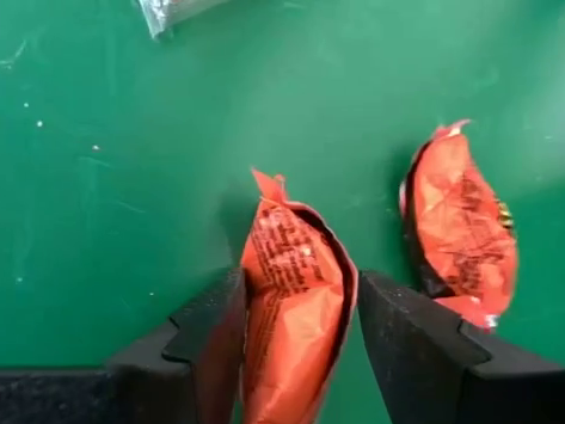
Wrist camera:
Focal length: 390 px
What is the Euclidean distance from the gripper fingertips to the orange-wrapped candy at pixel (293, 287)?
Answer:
1.5 centimeters
